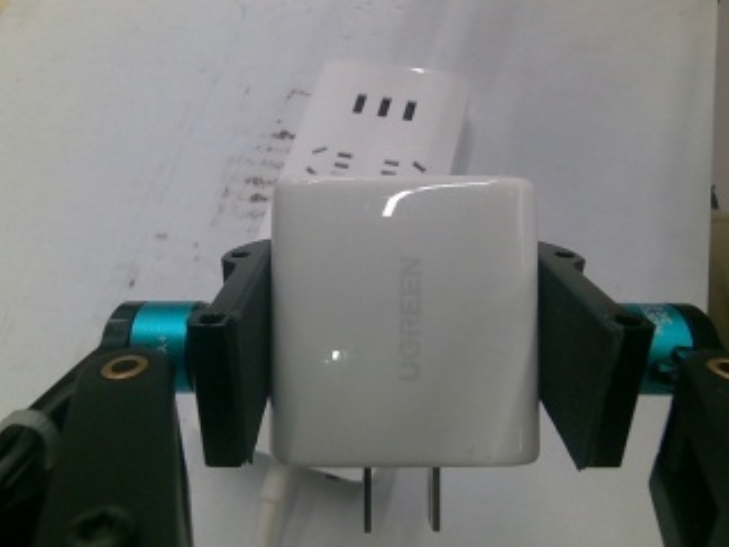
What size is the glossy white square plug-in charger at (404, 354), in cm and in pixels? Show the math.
Physical size: about 4.5 cm
Edge pixels: (404, 178), (404, 466)
Size in pixels = 466 - 178 = 288 px
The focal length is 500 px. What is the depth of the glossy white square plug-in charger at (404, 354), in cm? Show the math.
Depth = focal length * physical size / size in pixels = 500 * 4.5 / 288 = 7.8 cm
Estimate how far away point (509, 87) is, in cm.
30.0
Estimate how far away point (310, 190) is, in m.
0.08
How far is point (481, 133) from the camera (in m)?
0.29
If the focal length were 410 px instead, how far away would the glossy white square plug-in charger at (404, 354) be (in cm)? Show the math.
Depth = focal length * physical size / size in pixels = 410 * 4.5 / 288 = 6.4 cm
